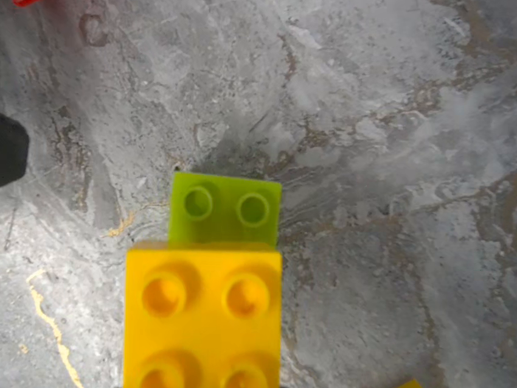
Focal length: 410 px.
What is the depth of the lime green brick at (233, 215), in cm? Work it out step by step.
Real size: about 3.2 cm
Endpoints: (170, 209), (279, 220)
Size in pixels = sqrt((279 - 170)^2 + (220 - 209)^2) = 110 px
Depth = focal length * real size / size in pixels = 410 * 3.2 / 110 = 11.9 cm
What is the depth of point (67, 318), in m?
0.170
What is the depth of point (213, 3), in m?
0.166
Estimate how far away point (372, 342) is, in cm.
16.5
